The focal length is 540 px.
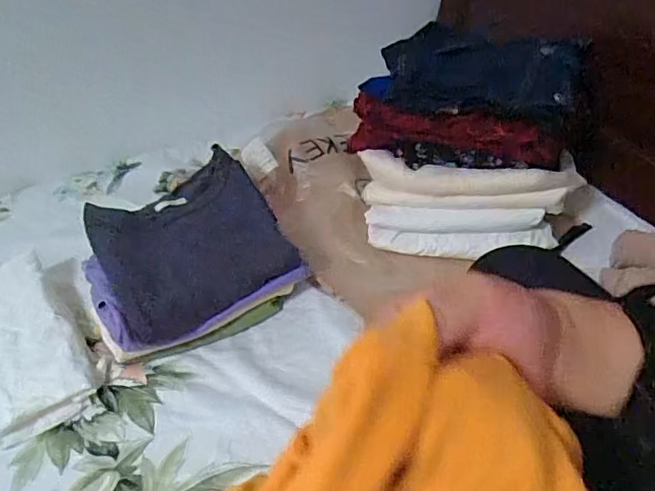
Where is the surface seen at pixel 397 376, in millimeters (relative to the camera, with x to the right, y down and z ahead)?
(25, 46, 190)

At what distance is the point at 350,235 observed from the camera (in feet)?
2.376

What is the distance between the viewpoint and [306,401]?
0.576 m

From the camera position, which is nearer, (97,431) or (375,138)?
(97,431)

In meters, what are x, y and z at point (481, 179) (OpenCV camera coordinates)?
(0.185, -0.079, 0.645)

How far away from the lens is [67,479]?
0.533m

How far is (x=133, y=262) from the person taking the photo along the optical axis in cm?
61.9

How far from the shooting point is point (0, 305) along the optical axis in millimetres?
643

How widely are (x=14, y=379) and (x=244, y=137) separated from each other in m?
0.593

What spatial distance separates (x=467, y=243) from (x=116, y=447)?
18.36 inches

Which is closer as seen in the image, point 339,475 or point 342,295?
point 339,475

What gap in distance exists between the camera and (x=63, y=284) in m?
0.723

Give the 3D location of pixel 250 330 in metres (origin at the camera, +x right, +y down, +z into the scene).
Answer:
(-0.093, 0.102, 0.646)

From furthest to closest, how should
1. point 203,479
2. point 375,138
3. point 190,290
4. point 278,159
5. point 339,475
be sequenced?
point 278,159 > point 375,138 > point 190,290 > point 203,479 > point 339,475

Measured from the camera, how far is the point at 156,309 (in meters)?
0.588

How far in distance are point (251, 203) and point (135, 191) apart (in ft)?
0.979

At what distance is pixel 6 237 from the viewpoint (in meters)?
0.801

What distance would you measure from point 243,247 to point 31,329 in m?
0.261

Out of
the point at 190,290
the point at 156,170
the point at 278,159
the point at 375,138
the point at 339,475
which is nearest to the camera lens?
the point at 339,475

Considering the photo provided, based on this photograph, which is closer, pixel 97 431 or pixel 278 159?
pixel 97 431

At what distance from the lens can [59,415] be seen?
22.63 inches

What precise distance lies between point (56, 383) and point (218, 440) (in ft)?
0.626
